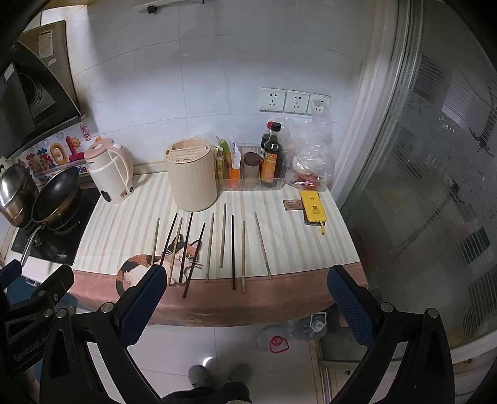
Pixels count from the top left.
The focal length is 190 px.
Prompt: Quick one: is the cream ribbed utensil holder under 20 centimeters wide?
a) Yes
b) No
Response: a) Yes

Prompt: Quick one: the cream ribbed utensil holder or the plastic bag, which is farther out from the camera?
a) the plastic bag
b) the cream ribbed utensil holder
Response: a) the plastic bag

